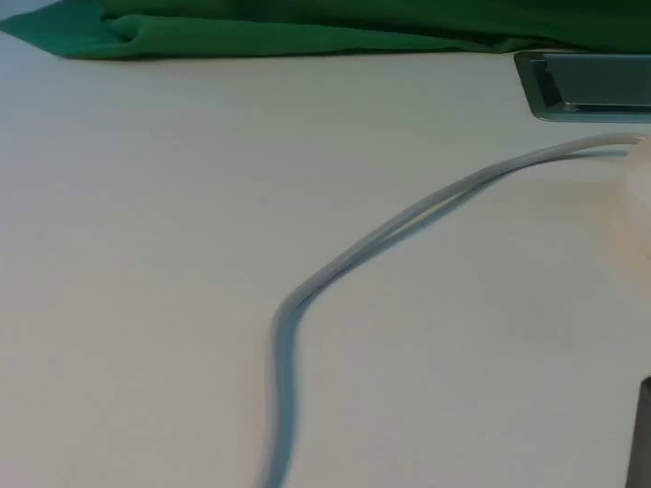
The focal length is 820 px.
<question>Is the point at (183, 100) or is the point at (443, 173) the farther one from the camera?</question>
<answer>the point at (183, 100)</answer>
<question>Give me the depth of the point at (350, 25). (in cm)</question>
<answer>61.6 centimetres</answer>
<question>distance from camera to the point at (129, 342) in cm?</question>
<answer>35.9 centimetres</answer>
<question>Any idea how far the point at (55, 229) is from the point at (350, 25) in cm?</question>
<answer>28.8 centimetres</answer>
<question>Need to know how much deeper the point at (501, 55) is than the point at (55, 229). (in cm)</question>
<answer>18.7 centimetres</answer>
